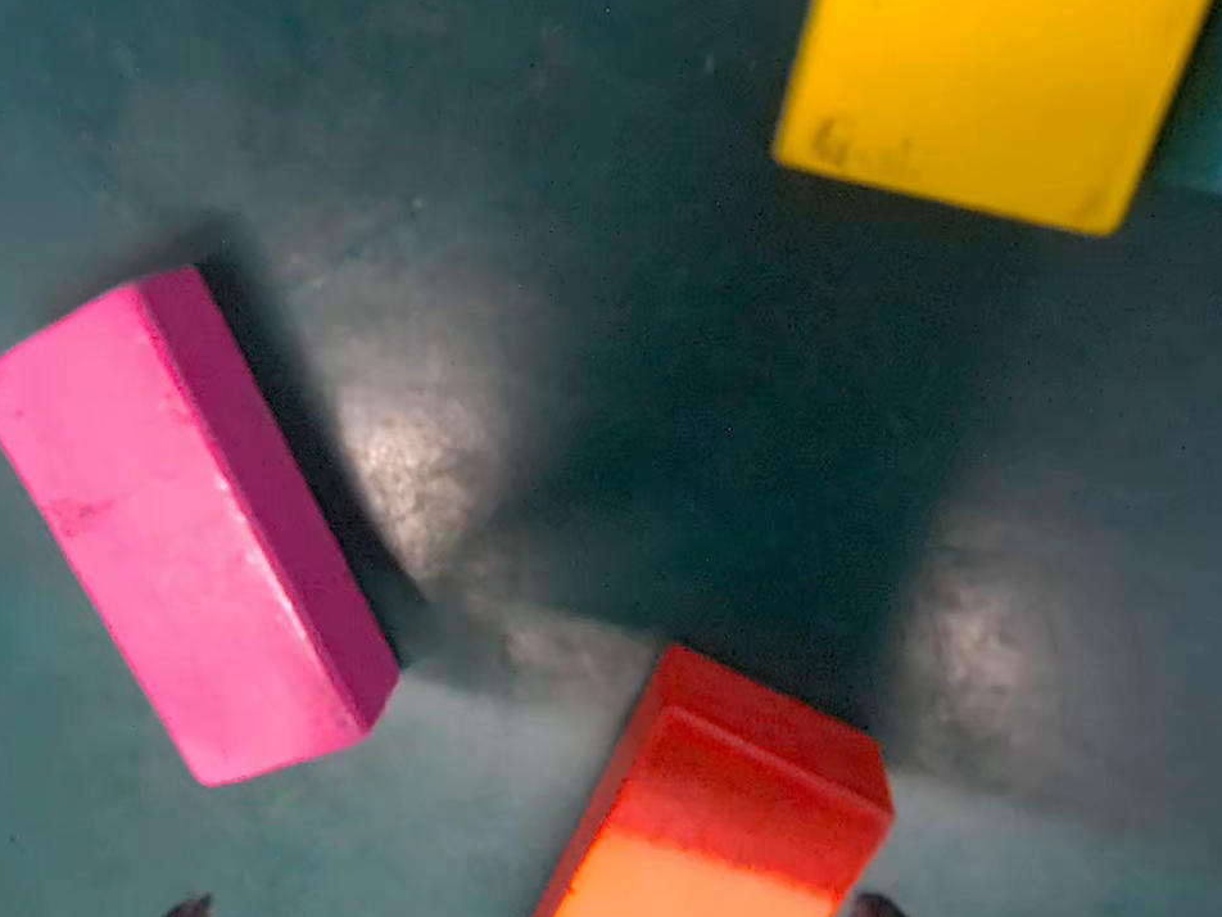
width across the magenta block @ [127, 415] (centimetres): 3.1
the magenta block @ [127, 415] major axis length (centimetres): 5.9
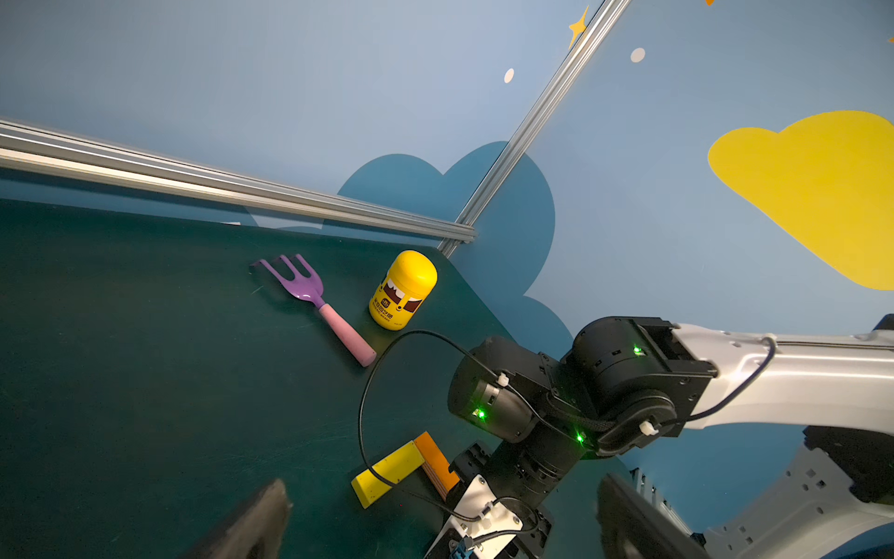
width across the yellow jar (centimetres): 6.3
